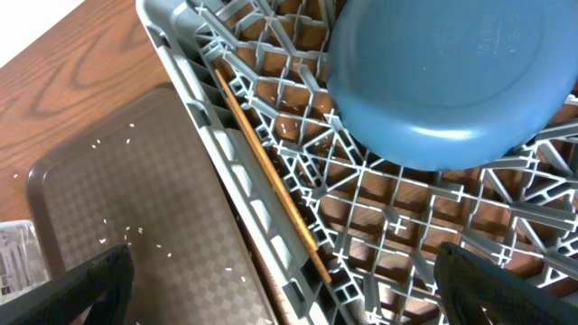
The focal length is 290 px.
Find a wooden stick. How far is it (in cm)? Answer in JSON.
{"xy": [259, 153], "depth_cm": 33.5}
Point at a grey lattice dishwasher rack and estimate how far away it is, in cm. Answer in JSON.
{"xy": [195, 41], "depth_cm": 36.8}
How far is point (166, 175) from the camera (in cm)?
39.0
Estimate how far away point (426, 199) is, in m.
0.306
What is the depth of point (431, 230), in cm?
30.1
